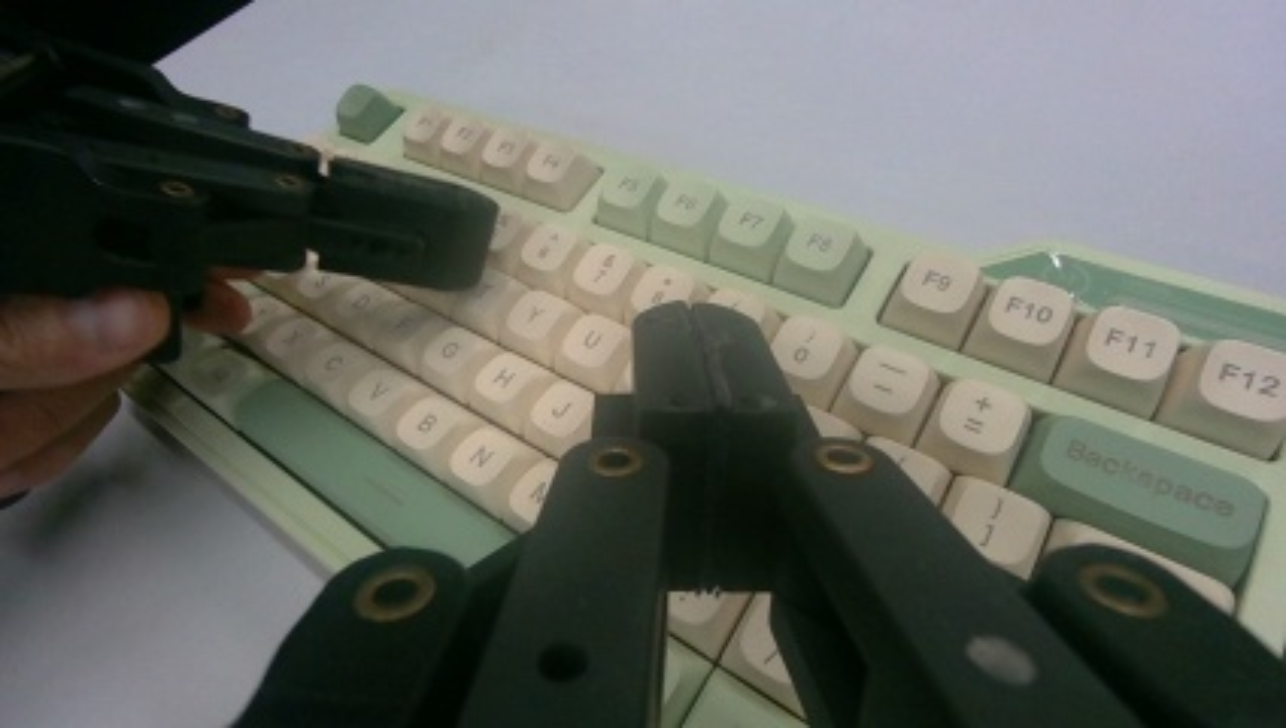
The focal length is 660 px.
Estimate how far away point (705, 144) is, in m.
0.25
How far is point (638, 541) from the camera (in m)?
0.06
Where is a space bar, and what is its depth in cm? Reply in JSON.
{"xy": [380, 492], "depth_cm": 15.2}
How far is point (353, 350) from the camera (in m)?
0.18
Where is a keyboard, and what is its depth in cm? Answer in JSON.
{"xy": [1057, 371], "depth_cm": 13.5}
